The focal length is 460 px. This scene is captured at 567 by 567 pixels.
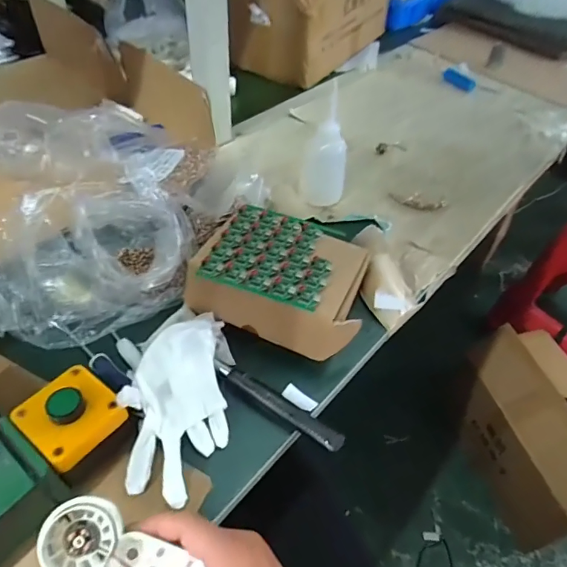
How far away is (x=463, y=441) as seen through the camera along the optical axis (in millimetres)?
1161

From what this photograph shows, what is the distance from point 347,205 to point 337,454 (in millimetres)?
709

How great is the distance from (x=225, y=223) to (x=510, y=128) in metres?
0.630

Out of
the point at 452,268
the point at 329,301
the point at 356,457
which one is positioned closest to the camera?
the point at 329,301

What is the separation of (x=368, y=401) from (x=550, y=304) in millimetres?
668

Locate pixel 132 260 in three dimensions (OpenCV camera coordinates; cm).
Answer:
(-18.5, -2.9, 56.1)

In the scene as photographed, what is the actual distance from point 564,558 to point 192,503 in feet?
3.348

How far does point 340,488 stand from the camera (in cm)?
108.1

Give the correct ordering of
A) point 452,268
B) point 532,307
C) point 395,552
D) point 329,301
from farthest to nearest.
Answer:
point 532,307 > point 395,552 > point 452,268 > point 329,301

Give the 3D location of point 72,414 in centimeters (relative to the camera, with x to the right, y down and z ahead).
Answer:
(-17.2, 10.7, 37.3)

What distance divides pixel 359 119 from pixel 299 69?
0.152 metres

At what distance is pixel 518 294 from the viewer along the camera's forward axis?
1286 mm

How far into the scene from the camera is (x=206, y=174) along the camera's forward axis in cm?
62.2

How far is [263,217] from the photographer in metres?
0.526

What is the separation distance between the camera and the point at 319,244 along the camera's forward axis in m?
0.499

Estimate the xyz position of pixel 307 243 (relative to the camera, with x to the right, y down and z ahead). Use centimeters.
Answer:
(2.7, -4.3, 49.9)

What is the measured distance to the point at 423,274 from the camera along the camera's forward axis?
0.581 meters

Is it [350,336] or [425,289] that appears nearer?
[350,336]

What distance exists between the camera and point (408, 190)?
2.252ft

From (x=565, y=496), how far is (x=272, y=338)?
2.505 ft

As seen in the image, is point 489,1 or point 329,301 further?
point 489,1

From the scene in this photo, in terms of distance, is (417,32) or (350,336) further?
(417,32)

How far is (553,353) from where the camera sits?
1.124 m
